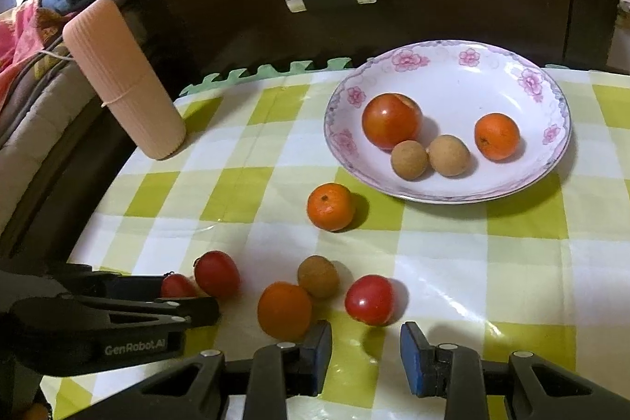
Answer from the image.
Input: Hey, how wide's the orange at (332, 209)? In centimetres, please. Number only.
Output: 3.2
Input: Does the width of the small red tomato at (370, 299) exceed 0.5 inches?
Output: yes
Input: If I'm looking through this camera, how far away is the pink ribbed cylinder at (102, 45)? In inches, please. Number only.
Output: 7.8
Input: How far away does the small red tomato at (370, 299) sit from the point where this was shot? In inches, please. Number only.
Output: 7.5
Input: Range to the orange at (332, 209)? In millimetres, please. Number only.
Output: 223
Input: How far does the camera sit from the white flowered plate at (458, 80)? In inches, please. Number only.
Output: 10.8
